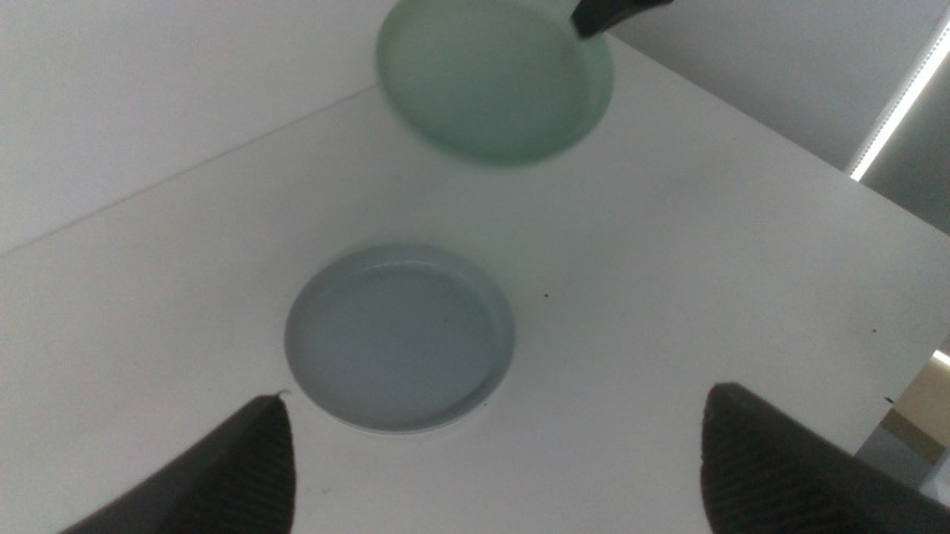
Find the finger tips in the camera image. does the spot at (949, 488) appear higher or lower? lower
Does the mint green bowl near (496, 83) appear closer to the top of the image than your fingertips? yes
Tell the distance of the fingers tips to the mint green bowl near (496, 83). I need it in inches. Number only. 16.0
